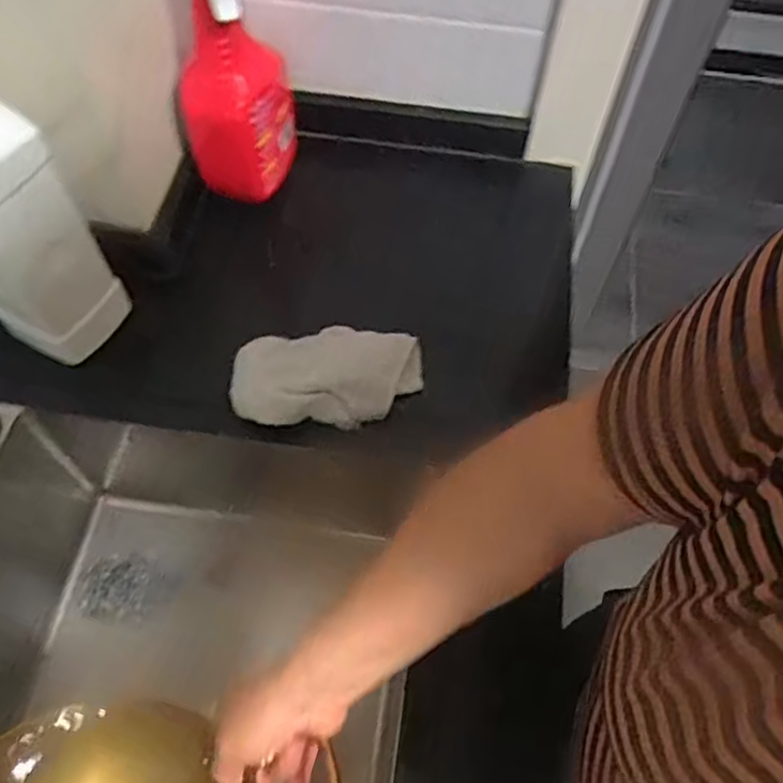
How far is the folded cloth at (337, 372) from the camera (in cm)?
57.6
